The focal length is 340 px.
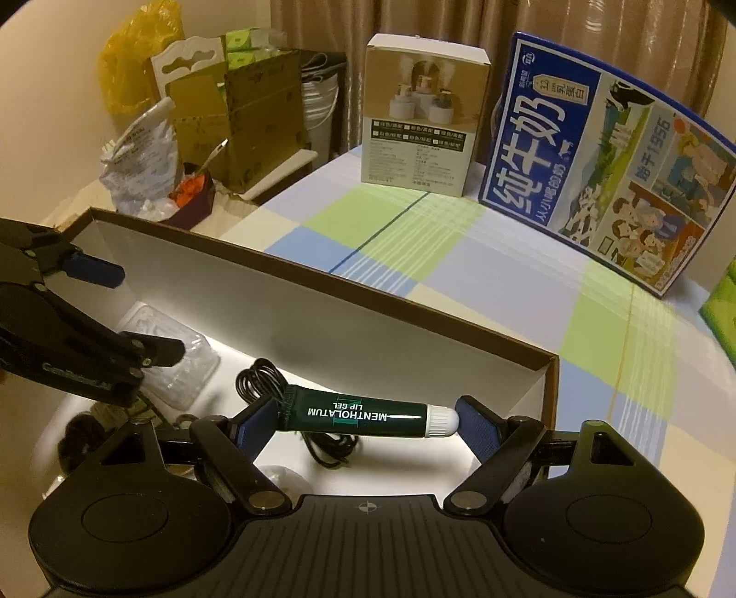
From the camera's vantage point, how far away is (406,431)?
13.2cm

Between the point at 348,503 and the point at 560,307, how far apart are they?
0.33 m

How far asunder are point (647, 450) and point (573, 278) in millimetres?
205

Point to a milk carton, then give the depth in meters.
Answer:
[607, 157], 0.266 meters

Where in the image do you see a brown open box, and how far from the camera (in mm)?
(322,281), 164 mm

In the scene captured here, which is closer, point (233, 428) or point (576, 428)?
point (233, 428)

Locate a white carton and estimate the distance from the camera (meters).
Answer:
[421,120], 0.340 meters

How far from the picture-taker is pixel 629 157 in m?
0.25

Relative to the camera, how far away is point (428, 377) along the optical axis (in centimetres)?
18.7

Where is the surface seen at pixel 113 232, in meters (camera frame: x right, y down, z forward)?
(-0.204, -0.069, 0.213)

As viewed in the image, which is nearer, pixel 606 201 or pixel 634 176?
pixel 634 176

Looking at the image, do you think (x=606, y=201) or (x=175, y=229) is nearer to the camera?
(x=175, y=229)

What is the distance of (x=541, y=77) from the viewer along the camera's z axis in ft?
0.82

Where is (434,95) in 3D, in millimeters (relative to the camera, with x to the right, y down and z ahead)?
(72, -242, 313)

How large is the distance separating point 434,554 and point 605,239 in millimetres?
419

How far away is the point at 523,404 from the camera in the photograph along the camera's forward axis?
0.518ft

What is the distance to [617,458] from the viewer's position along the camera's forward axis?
6.7 centimetres

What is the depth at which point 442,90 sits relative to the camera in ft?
1.00

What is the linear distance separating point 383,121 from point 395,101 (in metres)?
0.03

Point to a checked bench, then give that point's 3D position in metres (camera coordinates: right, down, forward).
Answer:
[483, 258], at (0.123, -0.064, 0.348)

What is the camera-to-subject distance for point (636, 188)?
266mm
